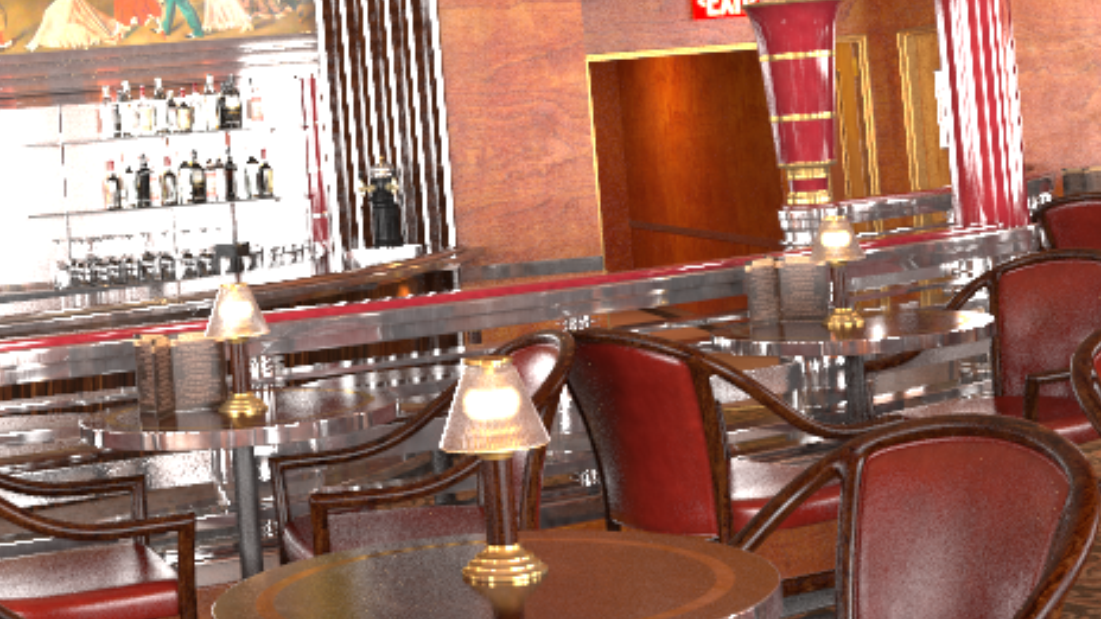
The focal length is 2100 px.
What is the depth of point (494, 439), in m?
2.398
